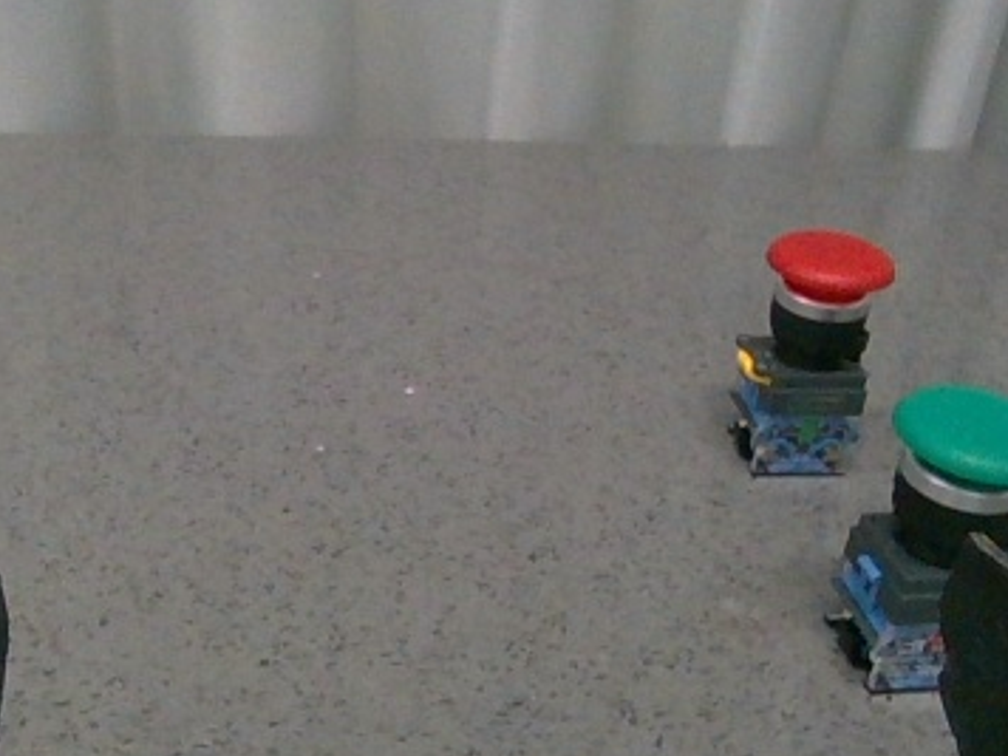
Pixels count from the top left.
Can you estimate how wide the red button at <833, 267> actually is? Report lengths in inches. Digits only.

1.4

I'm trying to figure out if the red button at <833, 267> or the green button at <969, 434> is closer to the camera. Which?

green button

